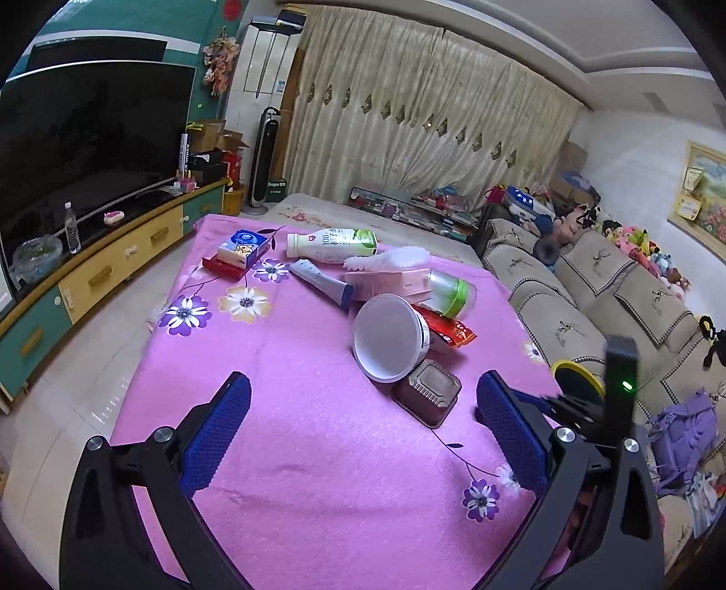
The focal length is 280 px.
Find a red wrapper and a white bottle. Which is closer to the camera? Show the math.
Red wrapper: pixel (447, 329), depth ≈ 35.6 cm
White bottle: pixel (334, 243), depth ≈ 45.0 cm
Comparison: 35.6 < 45.0
Answer: red wrapper
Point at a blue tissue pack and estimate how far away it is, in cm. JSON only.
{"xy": [243, 247], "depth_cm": 39.9}
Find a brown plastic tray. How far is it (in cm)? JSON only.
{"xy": [426, 392], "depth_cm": 28.1}
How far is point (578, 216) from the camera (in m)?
1.860
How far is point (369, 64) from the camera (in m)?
2.017
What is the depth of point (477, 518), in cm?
19.1
